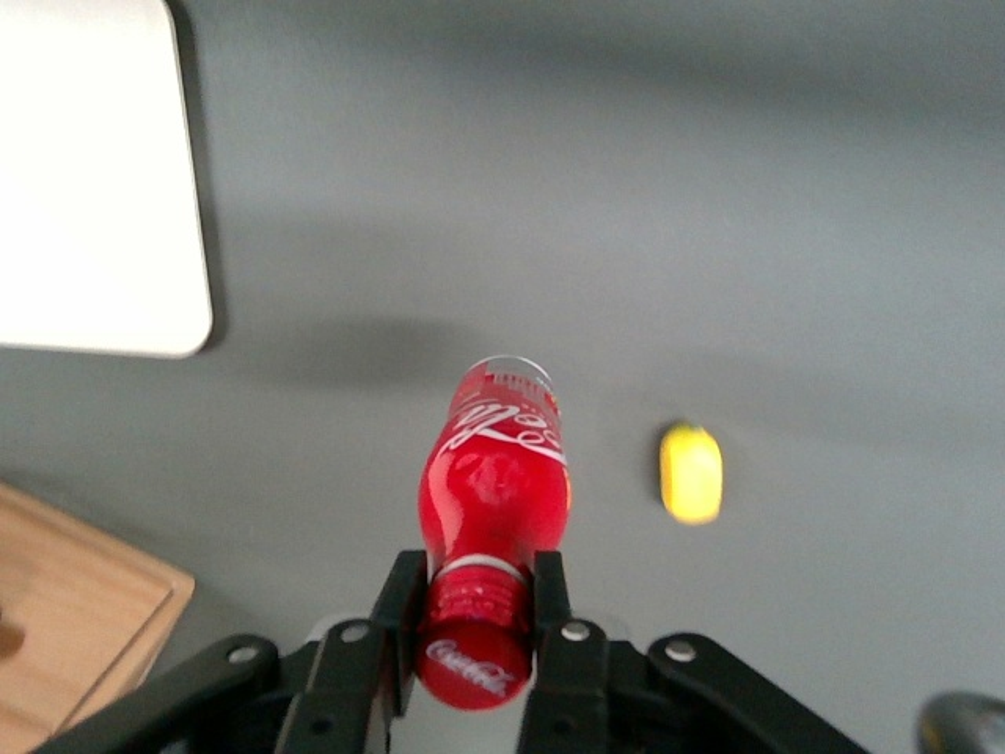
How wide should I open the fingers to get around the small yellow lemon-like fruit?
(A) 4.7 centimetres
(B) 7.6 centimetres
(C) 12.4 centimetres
A
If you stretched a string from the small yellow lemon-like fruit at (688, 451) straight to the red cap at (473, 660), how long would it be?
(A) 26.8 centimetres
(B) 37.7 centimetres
B
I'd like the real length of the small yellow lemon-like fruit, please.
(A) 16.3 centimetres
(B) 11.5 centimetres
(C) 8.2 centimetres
C
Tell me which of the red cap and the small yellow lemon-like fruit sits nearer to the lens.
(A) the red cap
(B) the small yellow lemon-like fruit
A
